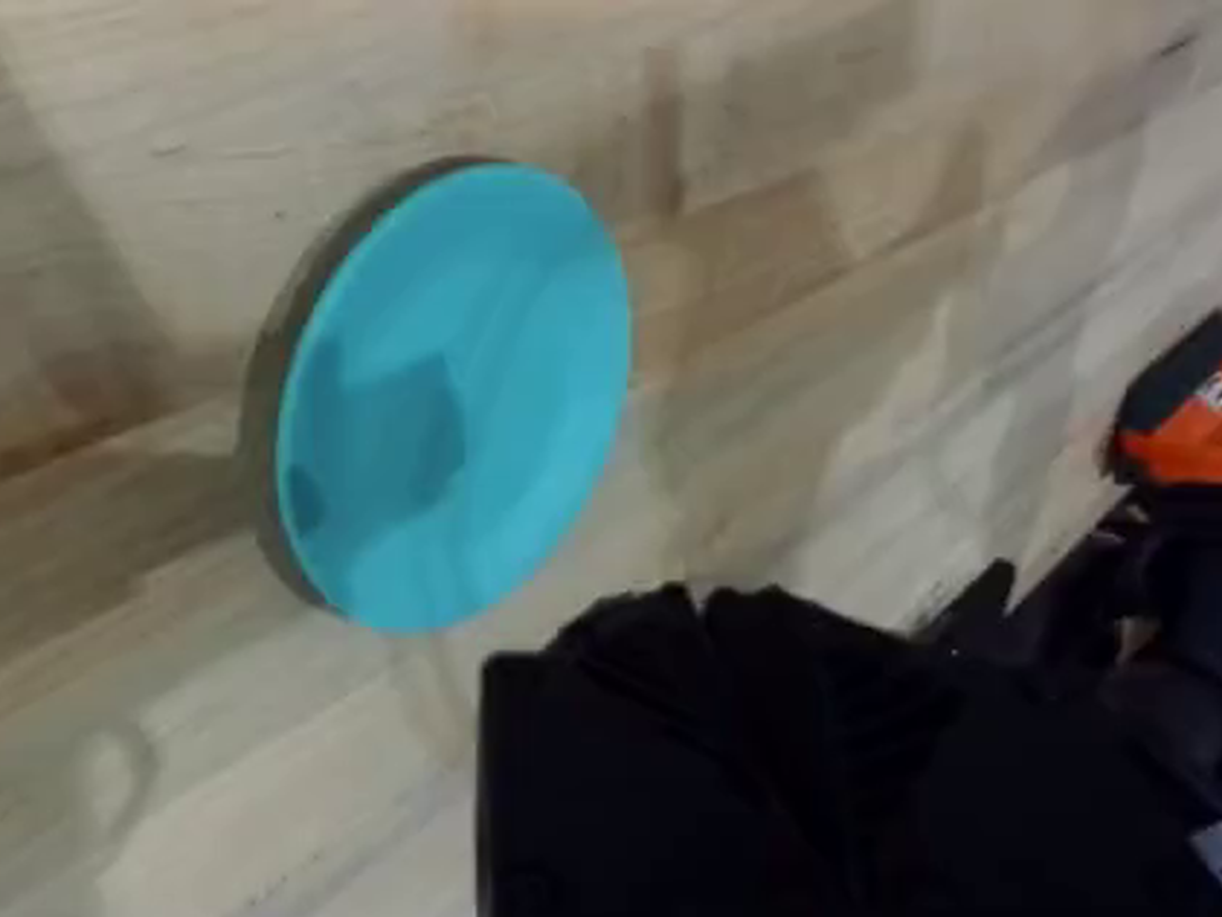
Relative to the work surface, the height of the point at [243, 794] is 0 mm.
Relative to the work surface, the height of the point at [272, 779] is 0 mm.
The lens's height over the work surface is 178 mm.
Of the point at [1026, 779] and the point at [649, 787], the point at [1026, 779] is higher.
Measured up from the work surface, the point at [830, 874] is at 149 mm.
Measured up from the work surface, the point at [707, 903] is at 143 mm.
